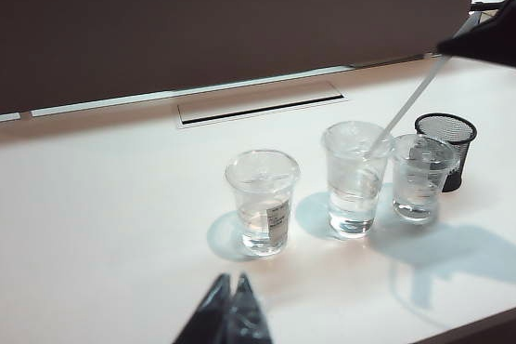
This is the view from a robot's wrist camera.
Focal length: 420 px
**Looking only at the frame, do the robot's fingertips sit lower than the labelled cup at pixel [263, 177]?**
yes

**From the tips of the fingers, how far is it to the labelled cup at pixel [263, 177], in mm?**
434 mm

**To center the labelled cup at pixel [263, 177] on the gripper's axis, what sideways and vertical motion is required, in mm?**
left 8 mm, down 237 mm

